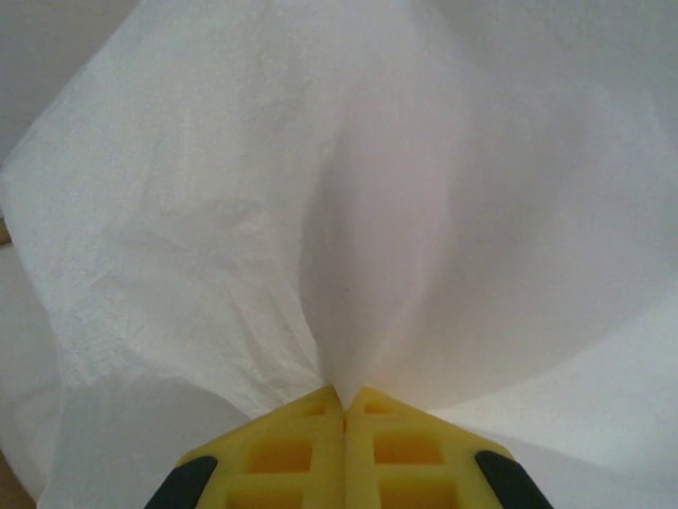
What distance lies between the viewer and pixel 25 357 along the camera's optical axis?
24.6cm

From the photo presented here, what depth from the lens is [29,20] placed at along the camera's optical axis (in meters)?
0.299

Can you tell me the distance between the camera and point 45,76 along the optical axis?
0.298 meters

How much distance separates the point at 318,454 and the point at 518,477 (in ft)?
0.099

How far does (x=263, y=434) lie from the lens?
7.0 centimetres

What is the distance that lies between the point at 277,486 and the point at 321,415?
0.021m

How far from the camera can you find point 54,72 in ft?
0.985

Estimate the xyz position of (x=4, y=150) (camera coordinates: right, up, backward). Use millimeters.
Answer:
(-230, 71, -283)

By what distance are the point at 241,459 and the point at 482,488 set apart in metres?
0.035

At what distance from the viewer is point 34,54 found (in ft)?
0.977

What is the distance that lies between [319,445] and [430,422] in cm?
2.0

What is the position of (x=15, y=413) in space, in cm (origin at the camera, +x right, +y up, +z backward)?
(-18.3, -9.0, -23.3)

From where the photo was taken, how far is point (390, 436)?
71 millimetres

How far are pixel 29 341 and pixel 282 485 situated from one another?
0.864 feet

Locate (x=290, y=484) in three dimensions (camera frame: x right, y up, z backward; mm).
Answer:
(-7, -32, -58)

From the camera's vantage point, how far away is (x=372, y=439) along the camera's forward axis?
69 mm

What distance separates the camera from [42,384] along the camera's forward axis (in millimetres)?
246
